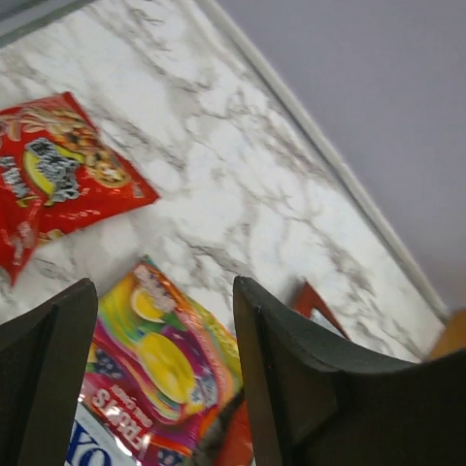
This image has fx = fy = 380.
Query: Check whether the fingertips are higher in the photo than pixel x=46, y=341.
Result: Yes
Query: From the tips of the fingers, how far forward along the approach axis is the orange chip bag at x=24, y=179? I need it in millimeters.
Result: Roughly 88 mm
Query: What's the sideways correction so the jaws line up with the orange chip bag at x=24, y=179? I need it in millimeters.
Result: Left by 84 mm
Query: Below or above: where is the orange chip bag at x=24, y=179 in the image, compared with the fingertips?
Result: Above
